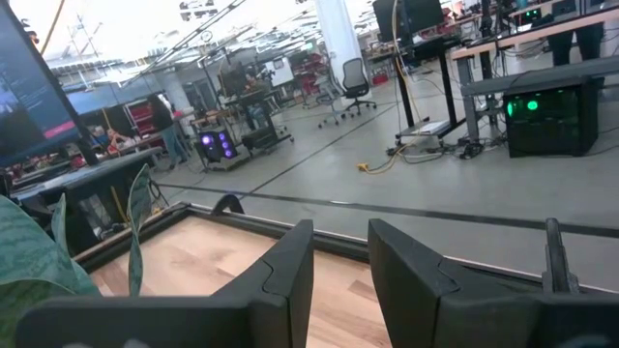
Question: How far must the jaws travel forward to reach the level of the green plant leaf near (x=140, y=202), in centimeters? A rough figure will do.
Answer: 7 cm.

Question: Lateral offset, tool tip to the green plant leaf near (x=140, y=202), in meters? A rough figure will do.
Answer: Left by 0.11 m.

